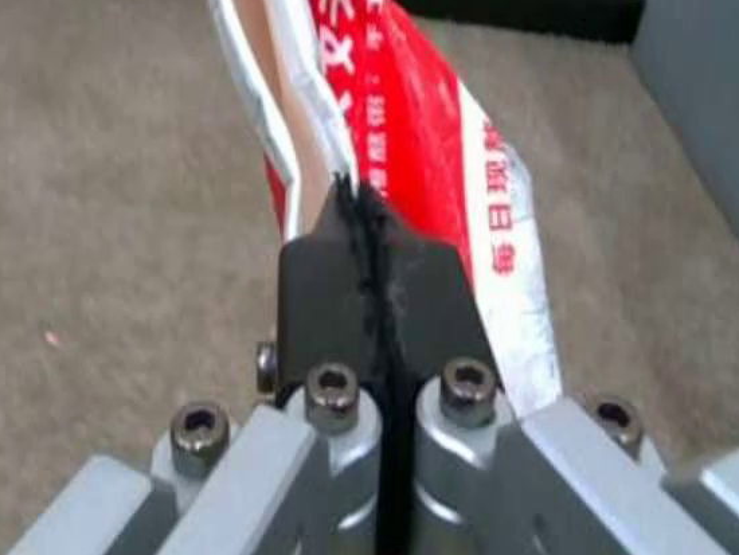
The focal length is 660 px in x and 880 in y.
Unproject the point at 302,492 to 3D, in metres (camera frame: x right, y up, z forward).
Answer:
(-0.008, -0.019, 0.079)

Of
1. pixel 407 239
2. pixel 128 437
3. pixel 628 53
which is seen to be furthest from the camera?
pixel 628 53

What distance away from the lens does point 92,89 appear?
0.60 metres

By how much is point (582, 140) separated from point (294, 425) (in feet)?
2.13

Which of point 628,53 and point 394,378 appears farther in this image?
point 628,53

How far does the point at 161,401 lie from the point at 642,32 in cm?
67.0

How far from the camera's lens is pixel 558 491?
0.253 feet

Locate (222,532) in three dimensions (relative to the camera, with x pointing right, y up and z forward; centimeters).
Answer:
(-1.5, -2.0, 6.8)

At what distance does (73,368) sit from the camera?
15.52 inches

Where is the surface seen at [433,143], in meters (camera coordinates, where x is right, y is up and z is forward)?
(0.014, 0.024, 0.154)

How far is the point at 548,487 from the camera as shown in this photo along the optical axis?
79 mm

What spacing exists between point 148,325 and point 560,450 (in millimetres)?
388

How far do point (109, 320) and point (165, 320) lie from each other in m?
0.04

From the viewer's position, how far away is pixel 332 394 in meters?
0.09

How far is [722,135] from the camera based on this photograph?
2.068 ft

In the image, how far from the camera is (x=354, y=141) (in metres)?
0.15

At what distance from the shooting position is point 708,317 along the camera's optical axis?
1.746 feet

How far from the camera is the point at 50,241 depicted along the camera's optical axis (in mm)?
460

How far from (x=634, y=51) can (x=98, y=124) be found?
2.058 ft

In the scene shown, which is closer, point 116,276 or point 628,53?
point 116,276

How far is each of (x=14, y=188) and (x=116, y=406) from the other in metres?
0.20

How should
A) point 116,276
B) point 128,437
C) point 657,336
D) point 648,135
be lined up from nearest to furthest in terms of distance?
1. point 128,437
2. point 116,276
3. point 657,336
4. point 648,135

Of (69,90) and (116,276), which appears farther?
(69,90)
